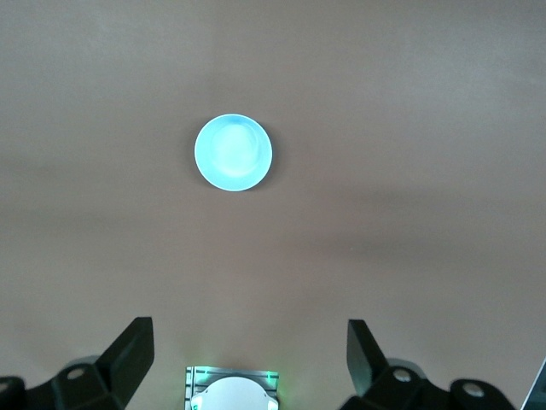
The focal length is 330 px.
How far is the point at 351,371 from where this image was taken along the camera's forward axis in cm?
14.1

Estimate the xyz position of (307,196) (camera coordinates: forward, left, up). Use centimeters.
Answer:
(58.1, -5.7, 1.7)

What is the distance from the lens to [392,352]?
0.69 meters

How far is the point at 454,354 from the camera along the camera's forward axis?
696 mm

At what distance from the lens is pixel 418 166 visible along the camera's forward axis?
0.57 m

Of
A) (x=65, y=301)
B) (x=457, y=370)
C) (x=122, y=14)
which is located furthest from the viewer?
(x=457, y=370)

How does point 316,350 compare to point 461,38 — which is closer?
point 461,38

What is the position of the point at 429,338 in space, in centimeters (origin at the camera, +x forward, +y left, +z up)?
(68.1, -32.1, -27.5)

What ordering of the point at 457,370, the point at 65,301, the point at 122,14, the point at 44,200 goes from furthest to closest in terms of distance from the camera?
1. the point at 457,370
2. the point at 65,301
3. the point at 44,200
4. the point at 122,14

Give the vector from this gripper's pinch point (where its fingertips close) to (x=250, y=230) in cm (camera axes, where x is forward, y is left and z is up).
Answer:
(43.2, 3.4, 1.7)

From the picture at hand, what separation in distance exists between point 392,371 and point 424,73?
53.5 cm

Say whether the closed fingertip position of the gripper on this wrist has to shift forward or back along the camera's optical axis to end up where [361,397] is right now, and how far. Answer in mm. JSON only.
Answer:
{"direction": "back", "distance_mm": 74}

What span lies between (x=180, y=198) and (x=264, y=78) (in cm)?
24.6

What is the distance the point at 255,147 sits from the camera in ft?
1.81

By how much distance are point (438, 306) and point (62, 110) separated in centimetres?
76.8

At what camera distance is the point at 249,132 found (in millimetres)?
542

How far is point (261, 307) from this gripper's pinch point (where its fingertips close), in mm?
501

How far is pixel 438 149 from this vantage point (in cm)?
56.3

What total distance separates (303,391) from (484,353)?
0.40 meters

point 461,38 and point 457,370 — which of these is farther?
point 457,370

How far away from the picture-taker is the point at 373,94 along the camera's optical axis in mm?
532

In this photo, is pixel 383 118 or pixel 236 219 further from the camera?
pixel 236 219

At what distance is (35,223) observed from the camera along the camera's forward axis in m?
0.58

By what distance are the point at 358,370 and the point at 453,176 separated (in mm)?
543

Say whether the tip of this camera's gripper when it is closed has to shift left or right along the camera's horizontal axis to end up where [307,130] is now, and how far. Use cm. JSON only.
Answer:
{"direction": "right", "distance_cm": 6.4}

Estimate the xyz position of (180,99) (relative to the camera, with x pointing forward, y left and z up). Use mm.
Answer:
(525, 151, 170)

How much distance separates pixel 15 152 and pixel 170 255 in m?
0.30
